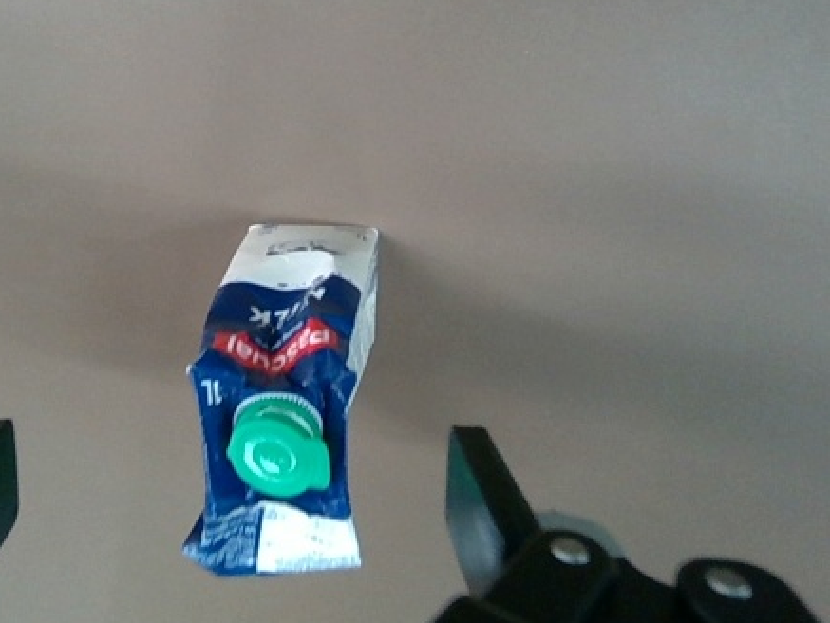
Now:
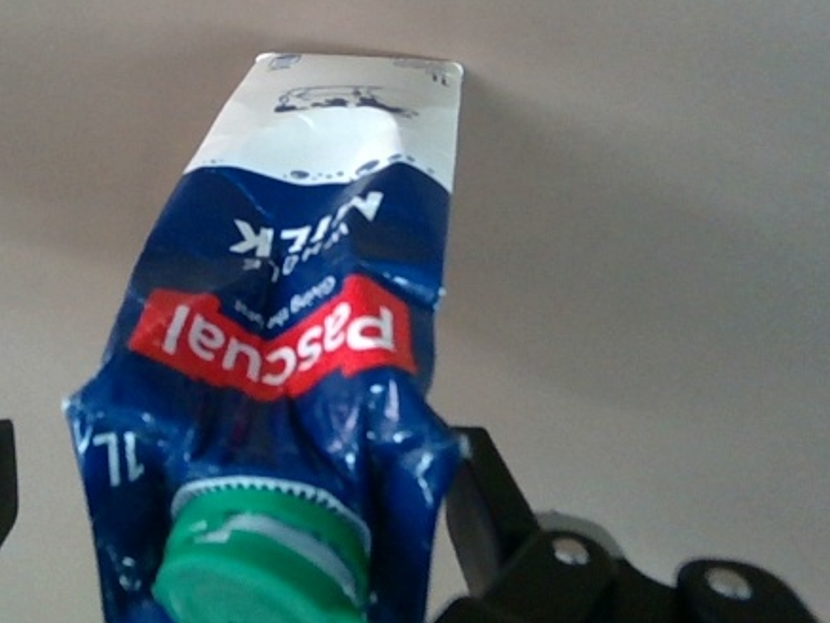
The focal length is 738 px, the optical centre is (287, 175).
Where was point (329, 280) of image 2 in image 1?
[300, 323]
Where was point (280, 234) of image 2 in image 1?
[273, 313]
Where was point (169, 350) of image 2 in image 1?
[229, 351]
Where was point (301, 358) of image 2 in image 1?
[288, 357]
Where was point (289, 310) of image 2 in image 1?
[281, 341]
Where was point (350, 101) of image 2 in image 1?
[308, 248]
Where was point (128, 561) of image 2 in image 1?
[215, 444]
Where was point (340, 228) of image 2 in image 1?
[304, 304]
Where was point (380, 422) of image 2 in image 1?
[323, 370]
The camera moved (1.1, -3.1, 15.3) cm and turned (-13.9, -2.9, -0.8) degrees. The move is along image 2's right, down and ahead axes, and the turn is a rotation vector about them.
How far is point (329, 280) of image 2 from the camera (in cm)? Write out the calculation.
Same point in image 1: (300, 323)
Lens distortion: small
Corrected for the turn = (300, 323) rotated by (13.9, 2.9, 0.8) degrees = (336, 143)
Shift in y = 143 - 280 = -137 px
Pixels from centre = 143 - 175 = -32 px
Depth = (focal length * move down - pixels from centre * move ahead) / shift = (738 * (-3.1) - (-32) * 15.3) / (-137) = (-2287.8 - (-489.6)) / (-137) = -1798.2 / (-137) = 13.1 cm
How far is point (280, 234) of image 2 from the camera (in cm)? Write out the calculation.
Same point in image 1: (273, 313)
Lens distortion: small
Corrected for the turn = (273, 313) rotated by (13.9, 2.9, 0.8) degrees = (310, 132)
Shift in y = 132 - 234 = -102 px
Pixels from centre = 132 - 175 = -43 px
Depth = (focal length * move down - pixels from centre * move ahead) / shift = (738 * (-3.1) - (-43) * 15.3) / (-102) = (-2287.8 - (-657.9)) / (-102) = -1629.9 / (-102) = 16.0 cm
